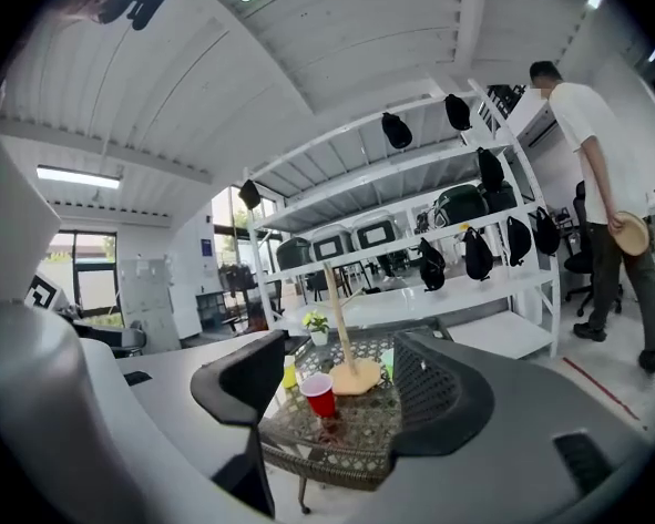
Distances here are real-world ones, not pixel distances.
range the spot at [235, 226] to the spot at [255, 314] = 4245 millimetres
estimated depth of the spot at [351, 342] = 681 millimetres
viewer distance to the spot at [305, 394] = 297 millimetres
the spot at [340, 332] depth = 429 millimetres
the spot at [255, 314] z-depth = 1600 millimetres
point-to-point distance the spot at [379, 399]–the spot at [340, 332] = 191 millimetres
the spot at [235, 226] distance from viewpoint = 4859 millimetres
